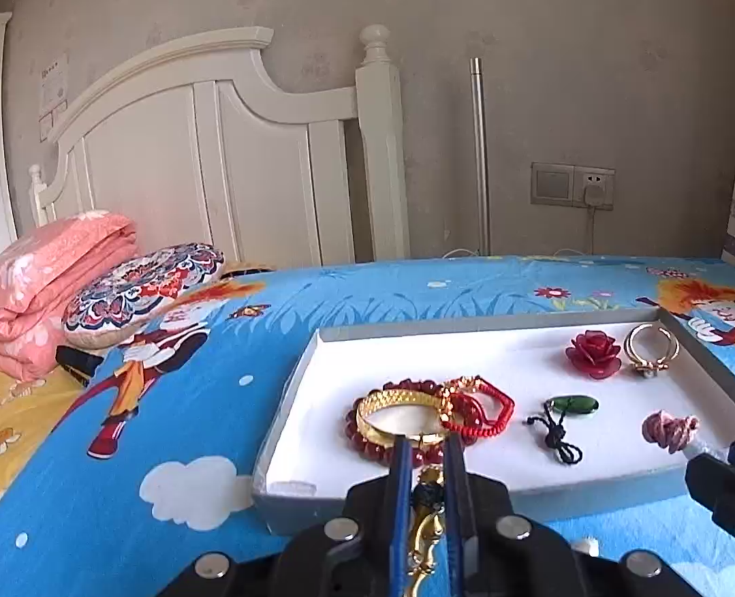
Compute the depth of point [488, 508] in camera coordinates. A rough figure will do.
3 inches.

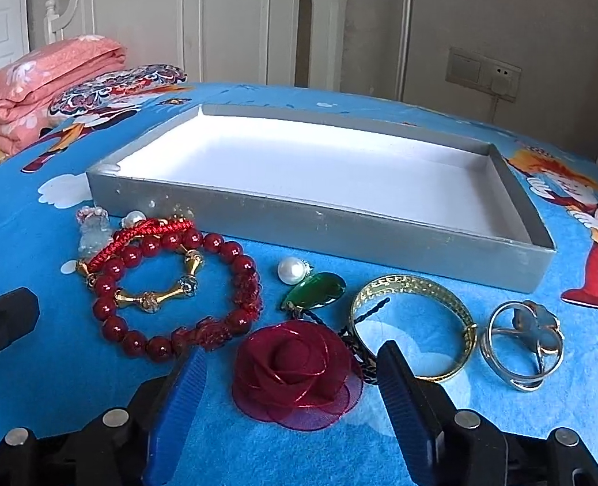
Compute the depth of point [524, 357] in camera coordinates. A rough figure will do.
6 inches.

